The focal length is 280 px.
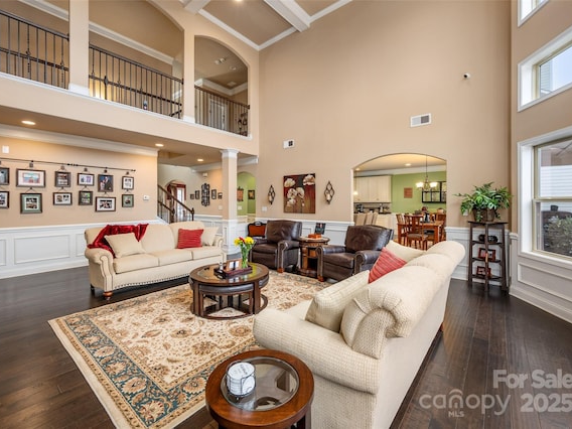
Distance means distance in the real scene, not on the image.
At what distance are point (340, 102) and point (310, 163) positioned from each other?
1.50 metres

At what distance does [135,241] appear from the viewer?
4.33 metres

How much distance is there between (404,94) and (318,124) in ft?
6.27

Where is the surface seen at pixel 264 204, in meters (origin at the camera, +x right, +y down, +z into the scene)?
(-0.62, -0.27, 7.70)

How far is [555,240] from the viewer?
3652mm

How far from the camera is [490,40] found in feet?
14.8

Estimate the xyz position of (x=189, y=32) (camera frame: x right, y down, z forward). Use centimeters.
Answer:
(-214, -402, 602)

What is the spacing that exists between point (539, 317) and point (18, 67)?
29.2 ft

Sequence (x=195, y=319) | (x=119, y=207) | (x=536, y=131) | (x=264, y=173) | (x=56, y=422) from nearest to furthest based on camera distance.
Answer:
1. (x=56, y=422)
2. (x=195, y=319)
3. (x=536, y=131)
4. (x=119, y=207)
5. (x=264, y=173)

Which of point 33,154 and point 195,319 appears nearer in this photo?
point 195,319

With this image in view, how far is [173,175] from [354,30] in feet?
26.5

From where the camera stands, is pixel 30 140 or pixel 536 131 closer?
pixel 536 131

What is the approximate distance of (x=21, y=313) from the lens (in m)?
3.10

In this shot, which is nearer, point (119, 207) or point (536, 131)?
point (536, 131)

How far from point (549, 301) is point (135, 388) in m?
4.57

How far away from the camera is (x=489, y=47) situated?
4.52m

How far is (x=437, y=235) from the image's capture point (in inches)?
252

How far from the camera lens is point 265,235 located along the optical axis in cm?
653

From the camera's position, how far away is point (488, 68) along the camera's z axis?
4.53 meters

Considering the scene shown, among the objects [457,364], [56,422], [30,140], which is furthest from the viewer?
[30,140]

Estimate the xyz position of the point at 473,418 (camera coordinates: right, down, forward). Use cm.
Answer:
(115, 126, 175)

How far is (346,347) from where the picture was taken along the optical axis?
4.37ft

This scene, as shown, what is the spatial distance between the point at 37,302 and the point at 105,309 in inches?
42.4
